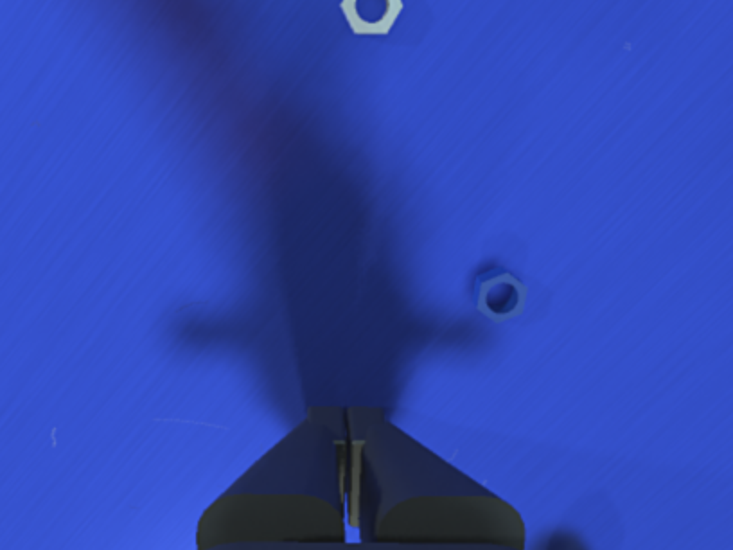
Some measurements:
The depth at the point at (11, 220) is 14.9 cm.
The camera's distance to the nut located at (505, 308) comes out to 16.0 cm.
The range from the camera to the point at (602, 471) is 17.7 cm.
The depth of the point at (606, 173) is 15.6 cm.
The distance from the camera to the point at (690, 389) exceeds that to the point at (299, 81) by 2.7 cm.
